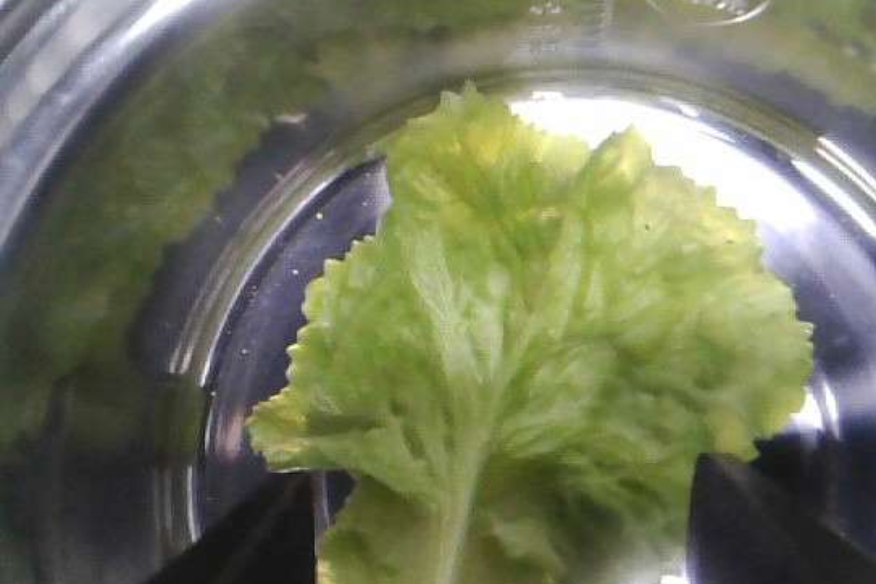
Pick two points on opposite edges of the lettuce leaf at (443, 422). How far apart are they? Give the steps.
Physical span: about 7.7 cm
Endpoints: (306, 319), (655, 580)
Span in the image = sqrt((655 - 306)^2 + (580 - 319)^2) = 436 px
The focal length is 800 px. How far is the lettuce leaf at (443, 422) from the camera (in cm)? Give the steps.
Depth = focal length * physical span / span in the image = 800 * 7.7 / 436 = 14.1 cm
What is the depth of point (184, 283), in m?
0.169
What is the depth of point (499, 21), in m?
0.152
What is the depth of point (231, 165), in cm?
16.8
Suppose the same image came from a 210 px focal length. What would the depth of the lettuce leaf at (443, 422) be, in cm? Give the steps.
Depth = focal length * physical span / span in the image = 210 * 7.7 / 436 = 3.7 cm
